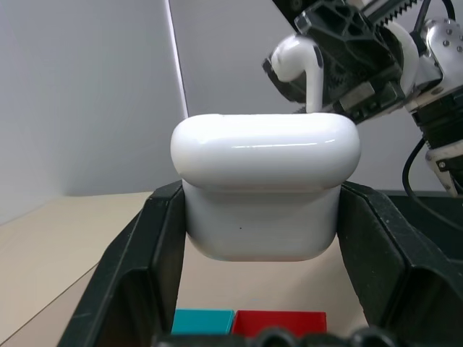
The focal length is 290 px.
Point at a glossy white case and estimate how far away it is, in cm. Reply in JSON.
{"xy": [262, 176], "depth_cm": 7.2}
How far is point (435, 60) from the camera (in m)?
0.24
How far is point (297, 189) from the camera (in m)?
0.08
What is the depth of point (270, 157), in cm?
7.0
